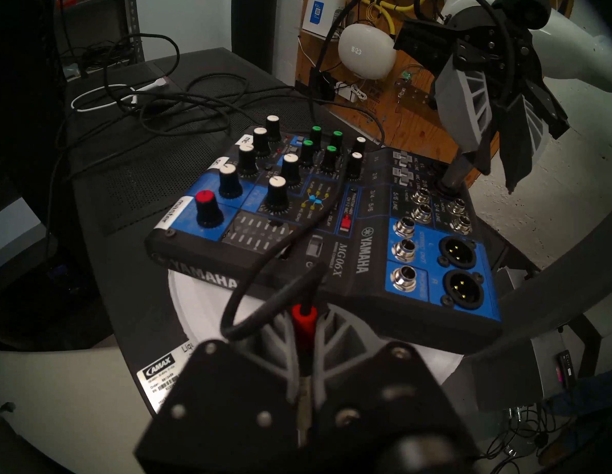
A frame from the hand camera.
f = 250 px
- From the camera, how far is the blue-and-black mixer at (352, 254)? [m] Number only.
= 0.138
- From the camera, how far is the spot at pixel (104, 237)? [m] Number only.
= 0.181
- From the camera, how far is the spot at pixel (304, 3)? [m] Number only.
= 1.120
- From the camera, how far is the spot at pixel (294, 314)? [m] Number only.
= 0.106
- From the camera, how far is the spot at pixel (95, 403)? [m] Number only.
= 0.253
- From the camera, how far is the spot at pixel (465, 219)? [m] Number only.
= 0.152
